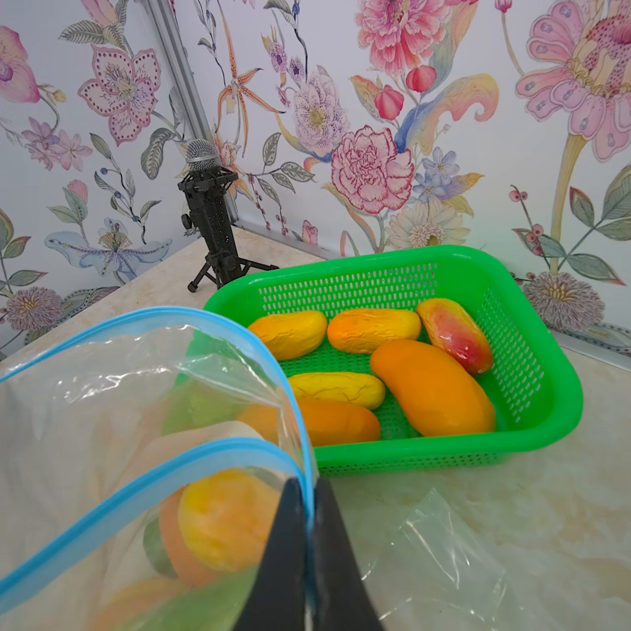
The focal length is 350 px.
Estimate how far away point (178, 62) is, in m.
0.710
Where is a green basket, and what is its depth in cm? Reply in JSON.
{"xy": [531, 386], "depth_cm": 33.1}
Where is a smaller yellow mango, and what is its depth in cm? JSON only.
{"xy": [293, 334], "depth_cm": 45.8}
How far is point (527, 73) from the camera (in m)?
0.353
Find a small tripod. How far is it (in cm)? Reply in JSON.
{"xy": [205, 185], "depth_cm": 51.3}
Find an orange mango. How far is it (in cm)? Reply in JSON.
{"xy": [454, 332], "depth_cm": 40.9}
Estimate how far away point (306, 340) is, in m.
0.459
